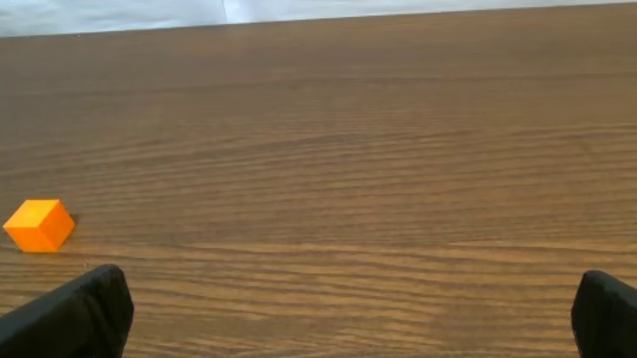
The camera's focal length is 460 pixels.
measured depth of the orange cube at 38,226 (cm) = 30.7
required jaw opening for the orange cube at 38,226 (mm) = 40
